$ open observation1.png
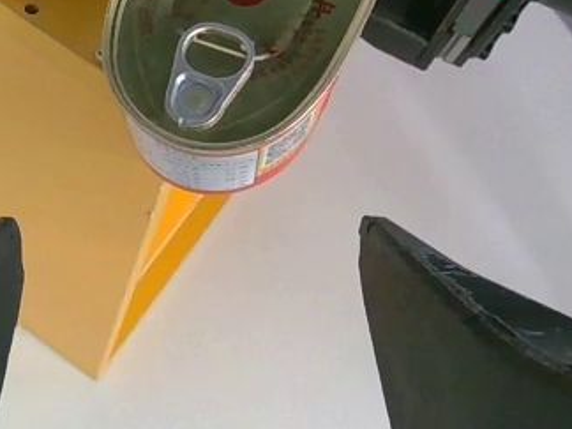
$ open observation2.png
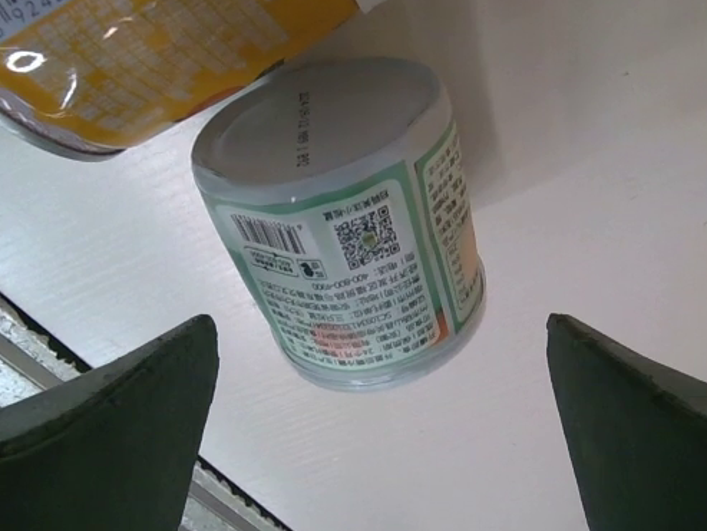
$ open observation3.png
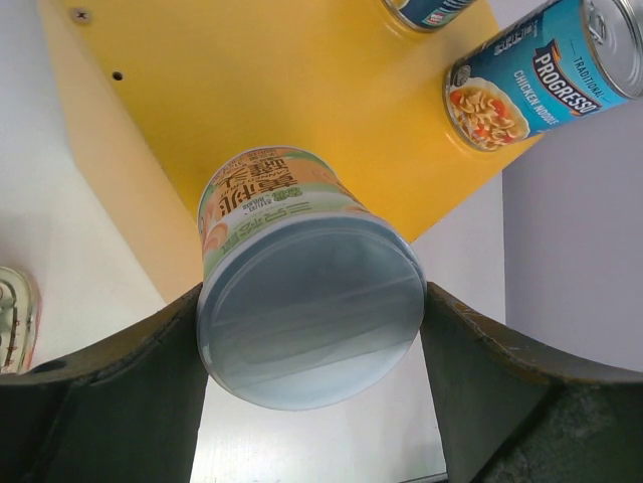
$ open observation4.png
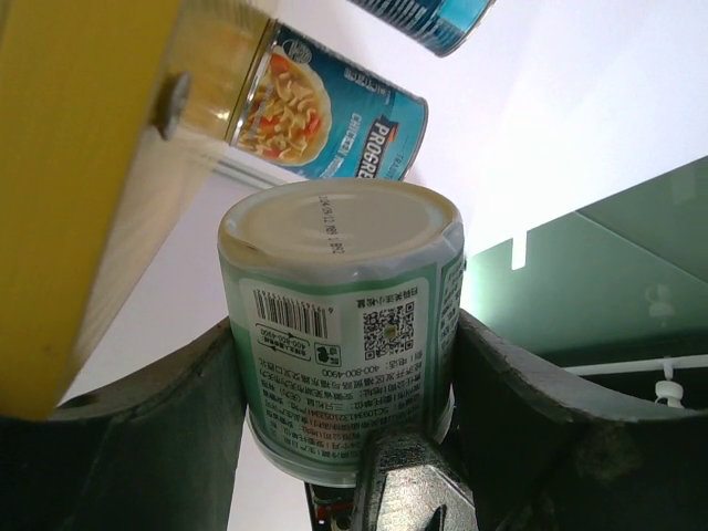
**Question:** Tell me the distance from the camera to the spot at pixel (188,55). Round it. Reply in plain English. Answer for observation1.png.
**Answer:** The z-distance from the camera to the spot at pixel (188,55) is 7 inches.

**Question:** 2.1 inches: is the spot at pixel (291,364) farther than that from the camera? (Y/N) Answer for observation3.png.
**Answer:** Y

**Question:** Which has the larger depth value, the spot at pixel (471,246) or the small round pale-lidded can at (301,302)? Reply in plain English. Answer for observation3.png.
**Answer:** In terms of distance to the camera, between the spot at pixel (471,246) and the small round pale-lidded can at (301,302) the larger belongs to the spot at pixel (471,246).

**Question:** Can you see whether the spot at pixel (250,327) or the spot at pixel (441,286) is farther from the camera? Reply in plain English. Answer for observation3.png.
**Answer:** Comparing how far the spot at pixel (250,327) and the spot at pixel (441,286) are from the camera, the farther is the spot at pixel (441,286).

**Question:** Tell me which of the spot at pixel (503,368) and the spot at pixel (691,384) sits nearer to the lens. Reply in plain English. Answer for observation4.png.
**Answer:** Between the spot at pixel (503,368) and the spot at pixel (691,384), the lens is nearest to the spot at pixel (503,368).

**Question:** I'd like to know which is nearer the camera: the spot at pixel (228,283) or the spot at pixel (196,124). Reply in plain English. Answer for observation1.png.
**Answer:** Of the two, the spot at pixel (228,283) and the spot at pixel (196,124), the one nearest the camera is the spot at pixel (196,124).

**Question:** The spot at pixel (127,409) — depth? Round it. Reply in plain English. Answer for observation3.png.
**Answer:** The camera sees the spot at pixel (127,409) at a depth of 3 inches.

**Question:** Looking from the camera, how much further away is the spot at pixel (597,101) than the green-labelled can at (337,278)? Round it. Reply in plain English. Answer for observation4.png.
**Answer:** The spot at pixel (597,101) is farther from the camera than the green-labelled can at (337,278) by 18 inches.

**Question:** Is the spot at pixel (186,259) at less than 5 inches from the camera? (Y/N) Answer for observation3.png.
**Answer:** N

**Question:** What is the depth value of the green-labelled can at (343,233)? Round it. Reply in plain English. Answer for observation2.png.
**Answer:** Looking through the camera, the green-labelled can at (343,233) is about 5 inches away.

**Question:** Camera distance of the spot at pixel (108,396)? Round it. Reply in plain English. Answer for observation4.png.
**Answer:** The spot at pixel (108,396) appears at a camera distance of 3 inches.

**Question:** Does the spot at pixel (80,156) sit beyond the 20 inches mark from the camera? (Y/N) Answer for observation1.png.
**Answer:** N

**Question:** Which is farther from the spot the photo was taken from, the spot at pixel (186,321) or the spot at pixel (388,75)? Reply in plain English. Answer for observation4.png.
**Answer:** Between the spot at pixel (186,321) and the spot at pixel (388,75), the more distant from the lens is the spot at pixel (186,321).

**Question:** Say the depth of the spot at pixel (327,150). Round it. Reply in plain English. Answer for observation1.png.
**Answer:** The spot at pixel (327,150) has a depth from the camera of 27 inches.

